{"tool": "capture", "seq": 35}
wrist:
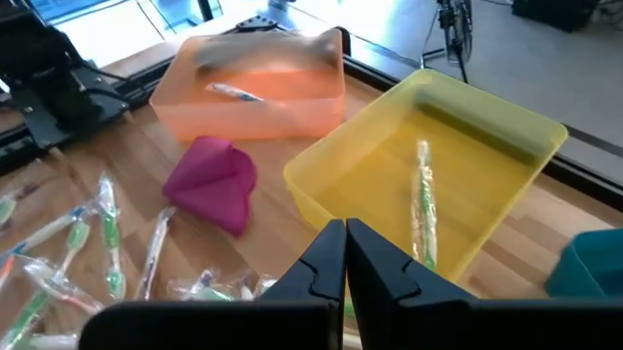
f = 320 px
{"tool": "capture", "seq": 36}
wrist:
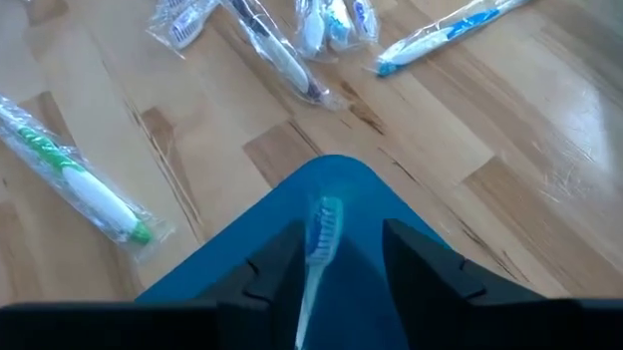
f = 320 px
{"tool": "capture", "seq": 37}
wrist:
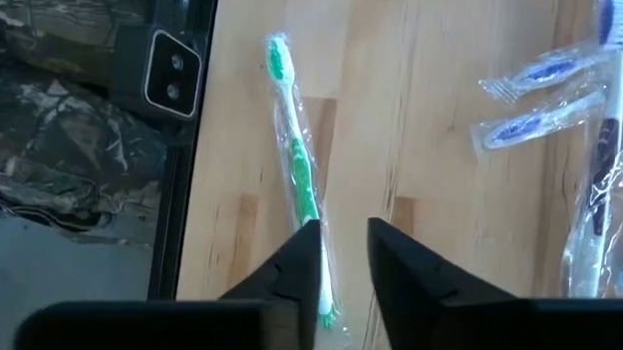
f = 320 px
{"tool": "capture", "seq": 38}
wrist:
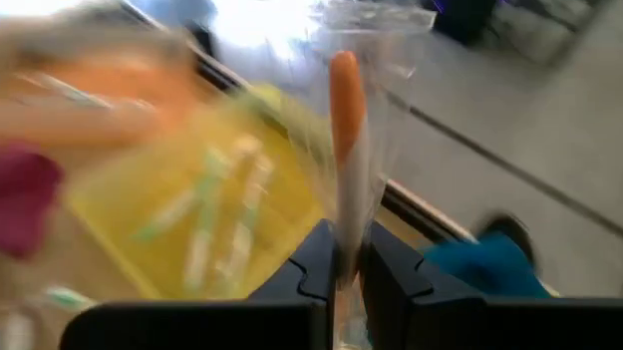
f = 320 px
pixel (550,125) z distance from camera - 189.6 cm
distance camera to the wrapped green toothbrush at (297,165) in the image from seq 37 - 20.1 cm
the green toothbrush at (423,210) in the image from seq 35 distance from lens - 34.4 cm
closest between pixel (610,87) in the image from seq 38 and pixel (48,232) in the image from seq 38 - Pixel (48,232) in the image from seq 38
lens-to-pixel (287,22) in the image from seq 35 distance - 266.0 cm
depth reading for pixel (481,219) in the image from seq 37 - 18.2 cm
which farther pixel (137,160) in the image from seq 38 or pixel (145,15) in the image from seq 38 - Pixel (145,15) in the image from seq 38
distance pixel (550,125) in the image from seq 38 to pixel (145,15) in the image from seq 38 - 218.5 cm
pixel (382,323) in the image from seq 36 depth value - 16.0 cm
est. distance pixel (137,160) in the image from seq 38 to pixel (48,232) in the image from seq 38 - 11.8 cm
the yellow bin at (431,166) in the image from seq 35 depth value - 38.8 cm
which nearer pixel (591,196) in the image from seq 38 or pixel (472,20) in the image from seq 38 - Pixel (591,196) in the image from seq 38
